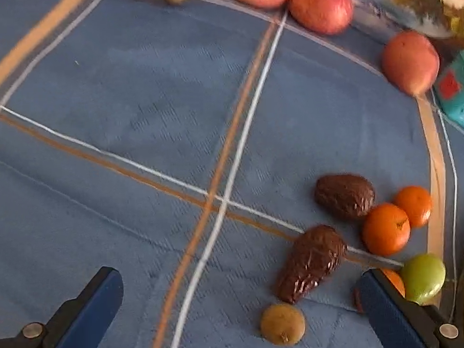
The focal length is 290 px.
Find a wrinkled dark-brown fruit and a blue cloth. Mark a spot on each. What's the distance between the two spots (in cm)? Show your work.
Wrinkled dark-brown fruit: at (316, 253), depth ≈ 15.9 cm
Blue cloth: at (136, 84), depth ≈ 20.2 cm
Offset in the image plane ≈ 17.0 cm
Depth offset = 20.2 - 15.9 = 4.3 cm
Distance = sqrt(offset in the image plane^2 + depth offset^2) = sqrt(17.0^2 + 4.3^2) = 17.5 cm
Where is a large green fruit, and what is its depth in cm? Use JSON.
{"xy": [422, 274], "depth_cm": 16.6}
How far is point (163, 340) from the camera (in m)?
0.141
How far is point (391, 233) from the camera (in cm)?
17.6
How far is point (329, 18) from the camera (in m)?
0.265
